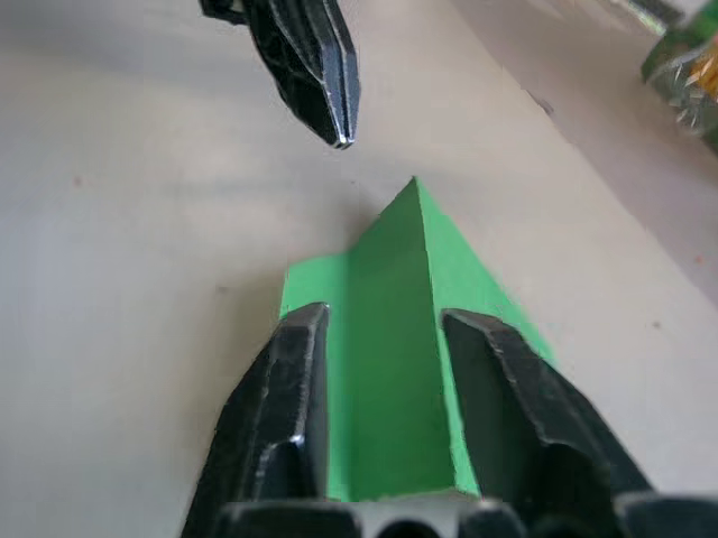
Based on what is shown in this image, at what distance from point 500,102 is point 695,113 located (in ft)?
0.518

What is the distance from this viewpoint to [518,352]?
2.86 inches

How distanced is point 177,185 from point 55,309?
0.072 meters

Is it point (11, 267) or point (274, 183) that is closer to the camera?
point (11, 267)

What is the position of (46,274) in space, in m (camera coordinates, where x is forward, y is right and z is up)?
(0.146, -0.105, -0.003)

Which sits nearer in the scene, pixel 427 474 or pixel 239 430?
pixel 239 430

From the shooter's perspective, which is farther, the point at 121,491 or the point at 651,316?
the point at 651,316

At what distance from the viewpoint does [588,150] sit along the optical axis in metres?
0.304

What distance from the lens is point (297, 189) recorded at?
0.209 metres

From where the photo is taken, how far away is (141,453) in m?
0.122

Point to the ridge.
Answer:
[392,336]

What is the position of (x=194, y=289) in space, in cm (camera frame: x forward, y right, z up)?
(15.9, -6.0, -0.9)

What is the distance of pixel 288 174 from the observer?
21.4 centimetres

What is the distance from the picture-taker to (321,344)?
0.080 m

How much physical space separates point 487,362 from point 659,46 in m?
0.457

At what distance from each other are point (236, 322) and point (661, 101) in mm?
386

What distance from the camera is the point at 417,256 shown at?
14.6 cm

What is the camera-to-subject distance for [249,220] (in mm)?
189
